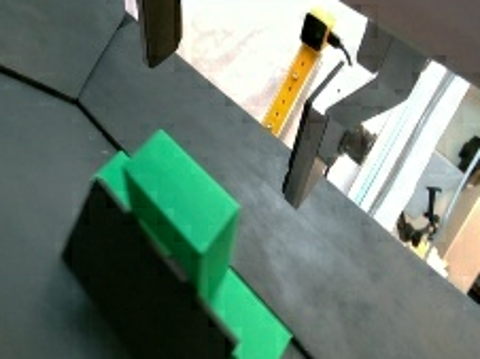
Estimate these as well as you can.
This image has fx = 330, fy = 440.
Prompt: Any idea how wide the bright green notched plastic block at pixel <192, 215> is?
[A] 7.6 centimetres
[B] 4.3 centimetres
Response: B

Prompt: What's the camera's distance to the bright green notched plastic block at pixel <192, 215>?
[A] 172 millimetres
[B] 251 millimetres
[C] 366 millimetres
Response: A

